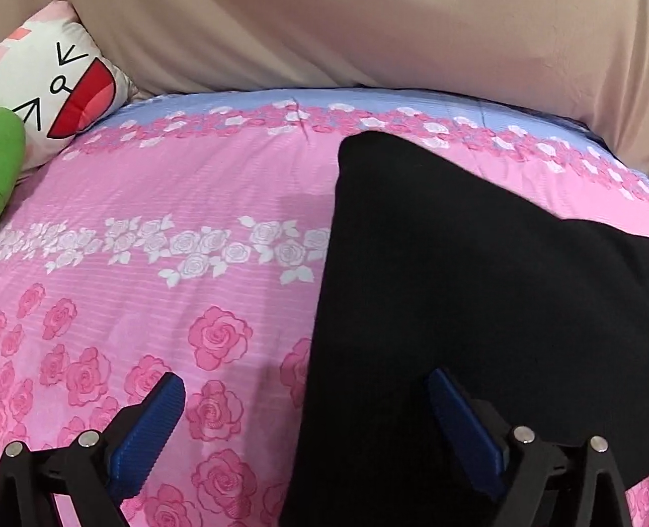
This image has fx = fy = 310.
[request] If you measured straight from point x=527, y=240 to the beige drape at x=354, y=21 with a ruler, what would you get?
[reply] 382 mm.
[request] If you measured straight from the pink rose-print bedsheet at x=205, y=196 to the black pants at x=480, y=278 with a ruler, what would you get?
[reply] 226 mm.
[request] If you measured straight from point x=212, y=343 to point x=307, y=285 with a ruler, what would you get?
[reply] 66 mm.
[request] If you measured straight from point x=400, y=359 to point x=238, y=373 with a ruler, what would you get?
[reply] 81 mm.
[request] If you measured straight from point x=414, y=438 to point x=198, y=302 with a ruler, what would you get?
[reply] 141 mm.
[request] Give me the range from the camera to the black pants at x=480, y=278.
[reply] 135 mm.
